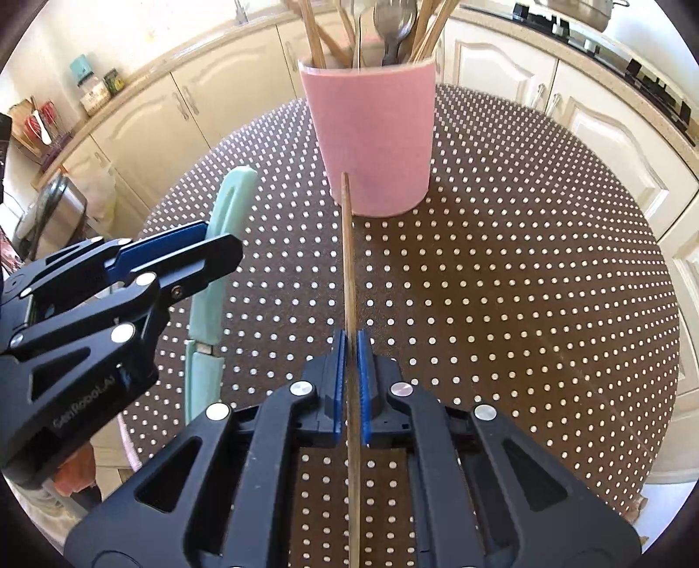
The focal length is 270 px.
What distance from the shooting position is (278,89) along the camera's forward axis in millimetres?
885

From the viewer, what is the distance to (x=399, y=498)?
10.4cm

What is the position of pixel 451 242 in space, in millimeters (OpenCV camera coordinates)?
(69, -18, 178)

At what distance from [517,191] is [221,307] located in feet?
0.764

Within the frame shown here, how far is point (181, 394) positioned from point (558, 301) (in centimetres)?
26.9

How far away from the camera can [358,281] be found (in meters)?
0.173

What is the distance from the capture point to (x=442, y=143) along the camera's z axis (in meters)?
0.231

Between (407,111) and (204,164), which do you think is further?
(204,164)

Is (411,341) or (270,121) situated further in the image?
(270,121)

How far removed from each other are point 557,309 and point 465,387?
86mm

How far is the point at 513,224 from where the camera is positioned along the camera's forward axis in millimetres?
178

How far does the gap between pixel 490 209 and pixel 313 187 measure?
0.482 feet

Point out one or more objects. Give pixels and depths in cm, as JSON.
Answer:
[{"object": "single wooden chopstick", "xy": [347, 245], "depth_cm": 14.9}, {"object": "pink cup", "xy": [371, 140], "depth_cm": 13.9}]

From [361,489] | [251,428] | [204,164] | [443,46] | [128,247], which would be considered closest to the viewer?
[251,428]

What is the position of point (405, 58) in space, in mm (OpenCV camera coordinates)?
(34, -133, 129)

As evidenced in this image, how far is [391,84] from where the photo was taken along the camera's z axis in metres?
0.106

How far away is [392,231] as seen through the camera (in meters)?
0.188

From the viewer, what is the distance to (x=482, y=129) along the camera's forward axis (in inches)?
9.42
